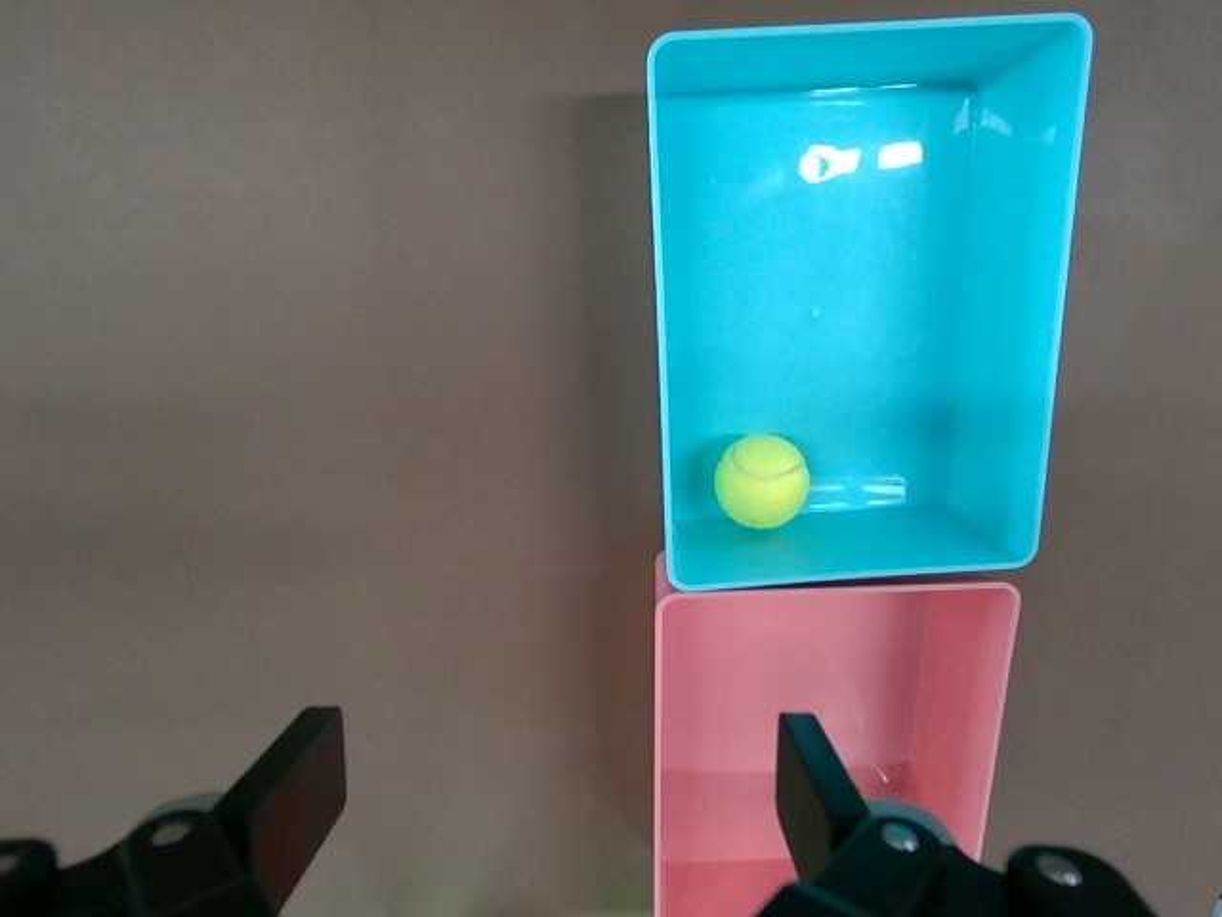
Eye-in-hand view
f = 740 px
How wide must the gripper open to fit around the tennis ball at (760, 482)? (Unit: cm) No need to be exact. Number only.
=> 6
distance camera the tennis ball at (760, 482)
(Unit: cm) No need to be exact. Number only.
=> 50
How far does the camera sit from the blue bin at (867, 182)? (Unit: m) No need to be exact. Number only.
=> 0.50
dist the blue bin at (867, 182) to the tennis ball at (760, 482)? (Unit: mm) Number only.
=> 217
